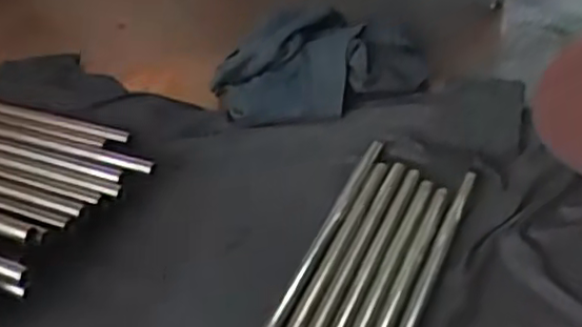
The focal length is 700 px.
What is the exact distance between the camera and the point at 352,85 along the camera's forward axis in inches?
25.71

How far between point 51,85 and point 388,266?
1.323ft

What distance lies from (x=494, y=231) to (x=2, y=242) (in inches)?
14.53

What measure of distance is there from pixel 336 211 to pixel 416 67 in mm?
185

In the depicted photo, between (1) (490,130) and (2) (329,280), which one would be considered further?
(1) (490,130)

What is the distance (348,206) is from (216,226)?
0.359 ft

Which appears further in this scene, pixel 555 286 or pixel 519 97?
pixel 519 97

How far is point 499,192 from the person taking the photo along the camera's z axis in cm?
57.3

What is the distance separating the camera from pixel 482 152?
60.7 cm

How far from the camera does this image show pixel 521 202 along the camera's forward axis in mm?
567

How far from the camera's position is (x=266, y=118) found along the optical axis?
0.657 meters

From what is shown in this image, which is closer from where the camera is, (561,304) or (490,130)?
(561,304)

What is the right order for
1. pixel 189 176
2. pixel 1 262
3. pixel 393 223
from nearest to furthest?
1. pixel 1 262
2. pixel 393 223
3. pixel 189 176

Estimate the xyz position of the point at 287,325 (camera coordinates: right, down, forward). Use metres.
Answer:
(-0.002, 0.115, 0.497)

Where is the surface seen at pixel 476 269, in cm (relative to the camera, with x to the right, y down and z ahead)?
(13.7, 7.9, 52.1)

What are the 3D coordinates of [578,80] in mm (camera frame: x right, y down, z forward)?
(223, -65, 549)

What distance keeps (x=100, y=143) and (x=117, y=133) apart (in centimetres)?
2.3

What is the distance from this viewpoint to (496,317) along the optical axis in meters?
0.497

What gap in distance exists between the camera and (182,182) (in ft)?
1.980

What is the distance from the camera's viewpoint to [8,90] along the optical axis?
0.715 metres

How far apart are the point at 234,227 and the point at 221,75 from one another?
0.159 meters

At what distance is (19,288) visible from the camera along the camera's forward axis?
0.494 m

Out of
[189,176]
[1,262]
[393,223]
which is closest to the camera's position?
[1,262]
